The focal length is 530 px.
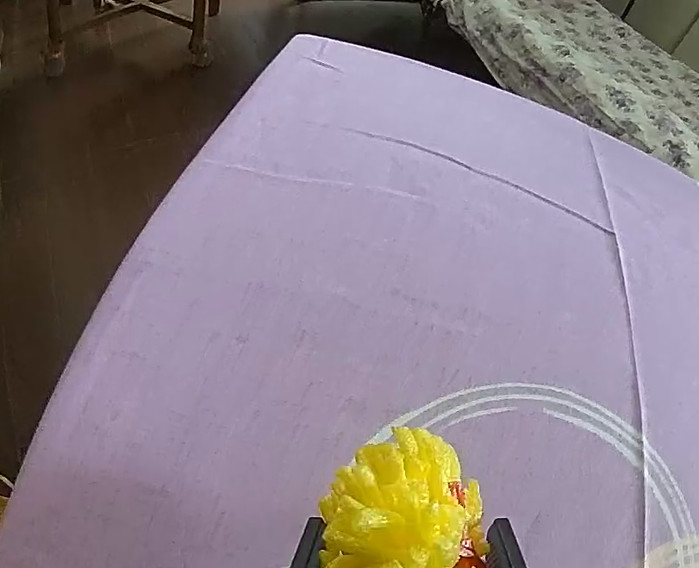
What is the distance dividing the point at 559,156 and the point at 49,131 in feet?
3.746

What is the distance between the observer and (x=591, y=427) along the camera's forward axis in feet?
0.619

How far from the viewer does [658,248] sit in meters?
0.282

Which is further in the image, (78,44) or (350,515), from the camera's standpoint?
(78,44)

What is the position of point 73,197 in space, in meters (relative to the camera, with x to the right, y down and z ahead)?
(-0.534, -0.191, 0.929)

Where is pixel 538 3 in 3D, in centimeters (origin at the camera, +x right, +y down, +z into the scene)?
(50.4, -84.9, 132.4)

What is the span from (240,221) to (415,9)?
1.916 metres

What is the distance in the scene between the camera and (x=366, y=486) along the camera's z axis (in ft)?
0.318

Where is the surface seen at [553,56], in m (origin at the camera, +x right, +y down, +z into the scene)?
(0.372, -0.460, 0.911)

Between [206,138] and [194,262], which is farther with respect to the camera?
[206,138]

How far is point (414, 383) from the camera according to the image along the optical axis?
188 mm

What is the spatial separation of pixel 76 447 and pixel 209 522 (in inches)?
2.02

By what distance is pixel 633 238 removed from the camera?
0.281 m

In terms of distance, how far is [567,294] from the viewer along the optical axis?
0.771ft

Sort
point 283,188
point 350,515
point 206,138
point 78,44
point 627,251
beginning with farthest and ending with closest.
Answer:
point 78,44
point 206,138
point 627,251
point 283,188
point 350,515

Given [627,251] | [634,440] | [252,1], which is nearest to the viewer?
[634,440]

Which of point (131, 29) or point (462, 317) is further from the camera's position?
point (131, 29)

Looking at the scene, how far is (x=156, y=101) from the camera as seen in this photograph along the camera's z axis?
3.820 ft

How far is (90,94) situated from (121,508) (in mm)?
1302

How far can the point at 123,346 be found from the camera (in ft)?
0.581

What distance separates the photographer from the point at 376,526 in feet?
0.291

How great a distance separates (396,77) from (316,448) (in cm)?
26.6

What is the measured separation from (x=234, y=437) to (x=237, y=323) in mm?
45
